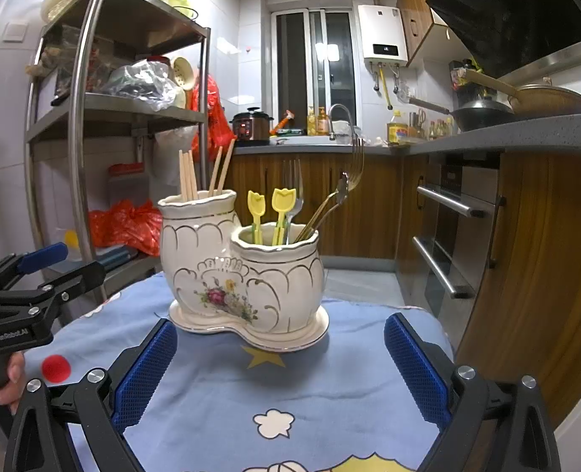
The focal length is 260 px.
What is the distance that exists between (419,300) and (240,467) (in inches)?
40.22

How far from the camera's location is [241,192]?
1.678m

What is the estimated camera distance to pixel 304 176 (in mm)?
1556

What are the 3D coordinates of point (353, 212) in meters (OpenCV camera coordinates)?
(0.386, -0.143, 1.552)

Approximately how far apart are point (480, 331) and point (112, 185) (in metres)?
1.193

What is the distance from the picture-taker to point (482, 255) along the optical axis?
18.70 inches

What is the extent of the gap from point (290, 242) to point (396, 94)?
204.1 cm

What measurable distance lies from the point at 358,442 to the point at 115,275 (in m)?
0.613

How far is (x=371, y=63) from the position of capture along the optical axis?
1.685 metres

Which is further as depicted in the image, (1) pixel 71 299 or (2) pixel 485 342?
(2) pixel 485 342

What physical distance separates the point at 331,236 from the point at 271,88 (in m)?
1.464

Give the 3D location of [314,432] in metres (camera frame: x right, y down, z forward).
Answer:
(0.019, 0.145, 0.152)

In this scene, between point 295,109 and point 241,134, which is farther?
point 295,109

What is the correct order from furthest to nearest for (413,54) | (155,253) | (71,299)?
(413,54) → (155,253) → (71,299)

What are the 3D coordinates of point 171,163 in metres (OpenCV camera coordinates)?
(-0.513, -0.319, 1.012)

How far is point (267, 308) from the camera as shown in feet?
0.703

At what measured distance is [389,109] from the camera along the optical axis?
1786 mm

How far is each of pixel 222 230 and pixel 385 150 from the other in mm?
1390

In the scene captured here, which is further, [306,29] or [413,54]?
[306,29]

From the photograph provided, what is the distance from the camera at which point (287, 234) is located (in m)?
0.264

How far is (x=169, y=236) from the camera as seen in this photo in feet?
0.749

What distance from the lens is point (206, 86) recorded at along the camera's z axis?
824 mm

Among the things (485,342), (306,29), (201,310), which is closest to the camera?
(201,310)
